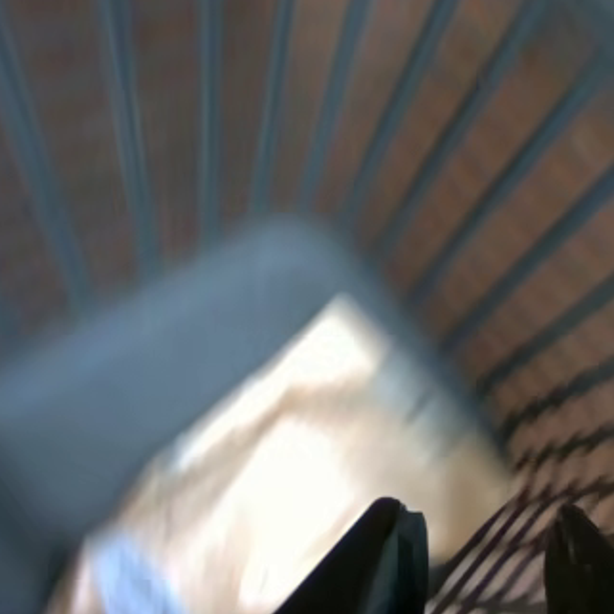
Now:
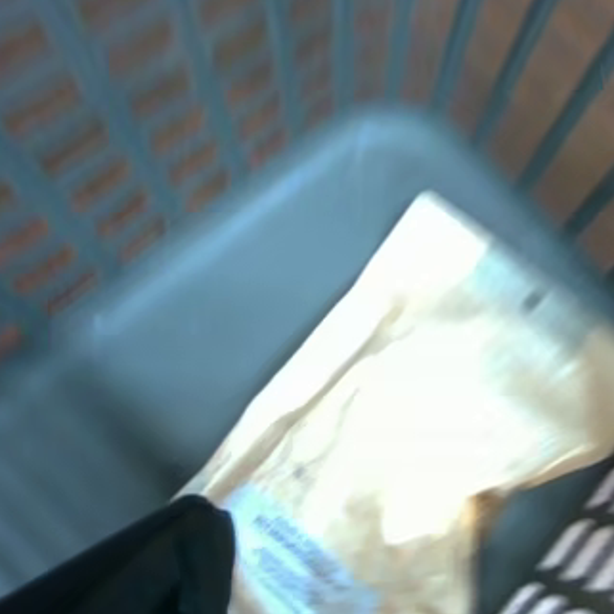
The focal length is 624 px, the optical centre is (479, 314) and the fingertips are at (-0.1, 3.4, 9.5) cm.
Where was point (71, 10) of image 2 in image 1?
[32, 115]
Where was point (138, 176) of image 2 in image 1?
[55, 256]
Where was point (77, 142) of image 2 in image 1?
[4, 223]
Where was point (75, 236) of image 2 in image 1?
out of view
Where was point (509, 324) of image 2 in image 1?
[398, 420]
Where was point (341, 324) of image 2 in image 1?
[240, 406]
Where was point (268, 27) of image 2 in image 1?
[200, 144]
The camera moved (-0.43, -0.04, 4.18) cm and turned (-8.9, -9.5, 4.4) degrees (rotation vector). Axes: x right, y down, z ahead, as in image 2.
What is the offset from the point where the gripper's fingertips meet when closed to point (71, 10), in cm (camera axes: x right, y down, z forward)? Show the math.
Same point in image 1: (32, 115)
Lens distortion: small
Corrected for the turn = (32, 115) rotated by (8.9, 9.5, -4.4) degrees = (137, 59)
Shift in x = 137 - 71 = 66 px
Pixels from centre = 137 - 479 = -342 px
Depth = (focal length * move right - pixels from centre * move ahead) / shift = (624 * (-0.43) - (-342) * 4.18) / 66 = (-268.32 - (-1429.56)) / 66 = 1161.24 / 66 = 17.6 cm
Right of the camera: about -11.7 cm
Down from the camera: about -8.7 cm
Offset = (right, down, depth) - fingertips = (-11.7, -8.7, 17.6) - (-0.1, 3.4, 9.5) = (-11.6, -12.1, 8.1) cm
Would closing now pinch that exact spot? no
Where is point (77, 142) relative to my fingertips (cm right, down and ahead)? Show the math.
Same point in image 1: (4, 223)
Lens distortion: small
Corrected for the turn = (4, 223) rotated by (8.9, 9.5, -4.4) degrees = (131, 167)
Shift in x = 131 - 77 = 54 px
Pixels from centre = 131 - 479 = -348 px
Depth = (focal length * move right - pixels from centre * move ahead) / shift = (624 * (-0.43) - (-348) * 4.18) / 54 = (-268.32 - (-1454.64)) / 54 = 1186.32 / 54 = 22.0 cm
Right of the camera: about -14.4 cm
Down from the camera: about -6.1 cm
Offset = (right, down, depth) - fingertips = (-14.4, -6.1, 22.0) - (-0.1, 3.4, 9.5) = (-14.3, -9.5, 12.5) cm
Would closing now pinch that exact spot? no
